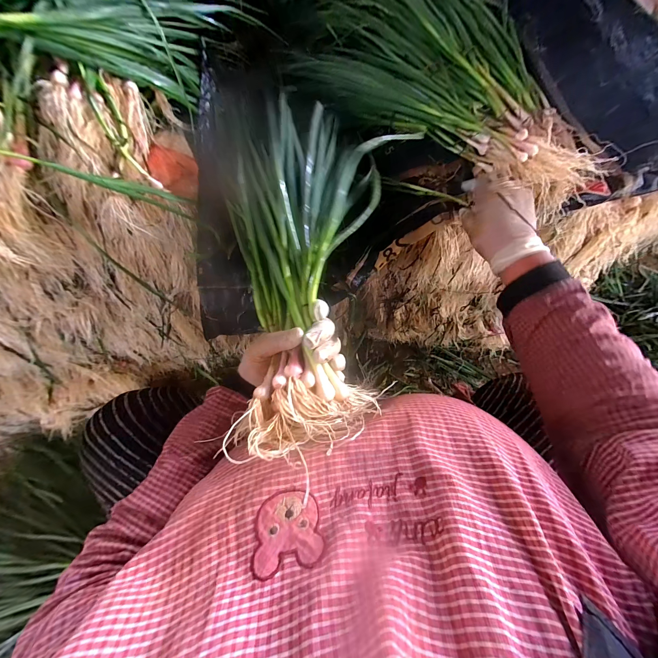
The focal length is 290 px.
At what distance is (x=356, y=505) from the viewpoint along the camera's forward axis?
212mm

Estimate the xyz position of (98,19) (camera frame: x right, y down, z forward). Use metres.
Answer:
(-0.284, -0.381, 0.357)

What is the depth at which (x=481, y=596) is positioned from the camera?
0.514ft

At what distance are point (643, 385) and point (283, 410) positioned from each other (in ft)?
1.102

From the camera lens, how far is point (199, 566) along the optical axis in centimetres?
19.5

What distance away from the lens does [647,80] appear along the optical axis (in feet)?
1.411

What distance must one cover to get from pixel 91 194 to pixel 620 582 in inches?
24.95

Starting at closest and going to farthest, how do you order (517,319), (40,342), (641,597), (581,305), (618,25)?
1. (641,597)
2. (581,305)
3. (517,319)
4. (618,25)
5. (40,342)

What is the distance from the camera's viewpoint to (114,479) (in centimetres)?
36.1

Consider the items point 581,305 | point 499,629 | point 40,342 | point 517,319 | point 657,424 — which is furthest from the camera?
point 40,342

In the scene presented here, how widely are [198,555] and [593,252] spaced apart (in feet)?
2.449

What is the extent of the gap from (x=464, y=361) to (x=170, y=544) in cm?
86.0

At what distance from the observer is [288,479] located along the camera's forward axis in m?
0.224

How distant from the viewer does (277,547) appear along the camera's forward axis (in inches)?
7.74

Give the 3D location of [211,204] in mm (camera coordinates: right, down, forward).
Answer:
(-190, -201, 468)

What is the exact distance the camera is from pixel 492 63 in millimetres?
468

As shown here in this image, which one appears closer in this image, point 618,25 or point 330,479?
point 330,479

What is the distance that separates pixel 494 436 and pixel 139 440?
1.364ft

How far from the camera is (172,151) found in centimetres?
47.1

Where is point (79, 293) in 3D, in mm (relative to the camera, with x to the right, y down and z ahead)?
(-448, -63, 520)

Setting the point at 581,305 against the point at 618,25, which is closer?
the point at 581,305

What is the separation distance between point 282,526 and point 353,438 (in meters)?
0.084

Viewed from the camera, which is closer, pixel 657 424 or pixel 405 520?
pixel 405 520
